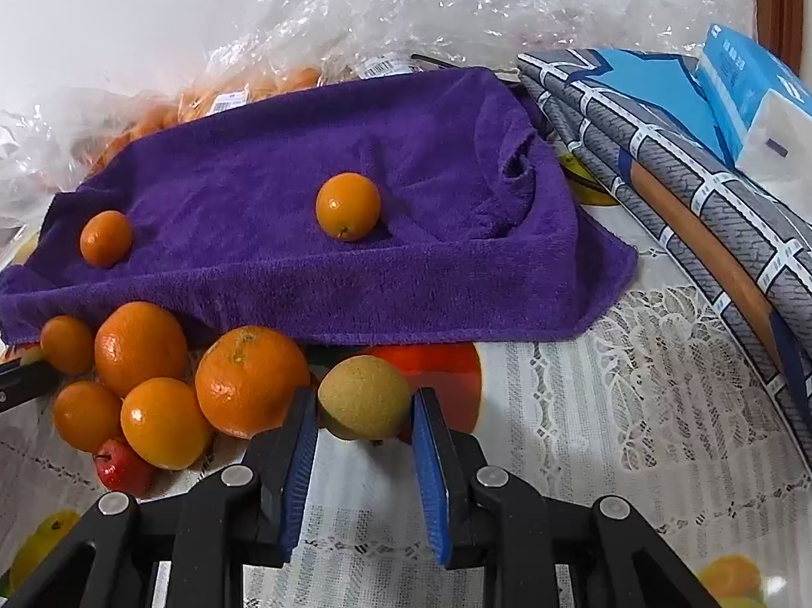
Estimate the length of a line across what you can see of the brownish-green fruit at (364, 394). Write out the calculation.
Physical span ≈ 2.6 cm
Edge pixels: (364, 355), (364, 440)
Span in pixels = 440 - 355 = 85 px
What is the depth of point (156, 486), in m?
0.13
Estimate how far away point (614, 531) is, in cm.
5.5
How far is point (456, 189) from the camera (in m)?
0.21
